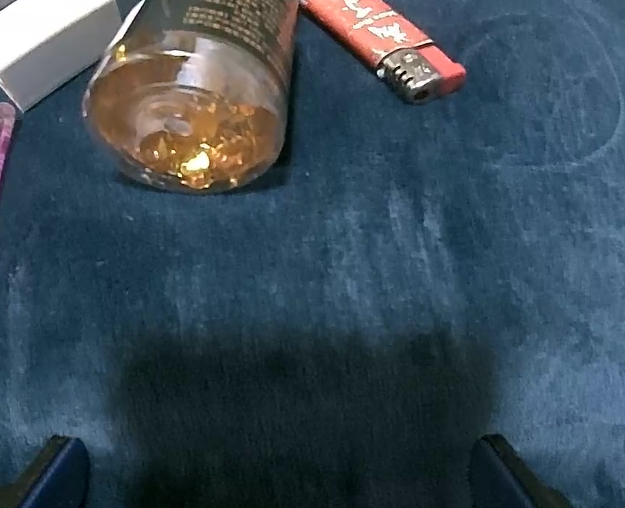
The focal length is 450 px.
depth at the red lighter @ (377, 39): 0.15 metres
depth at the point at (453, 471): 0.10 metres
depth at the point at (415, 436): 0.11 metres
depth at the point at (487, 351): 0.12 metres
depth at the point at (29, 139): 0.14 metres
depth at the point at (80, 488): 0.09 metres
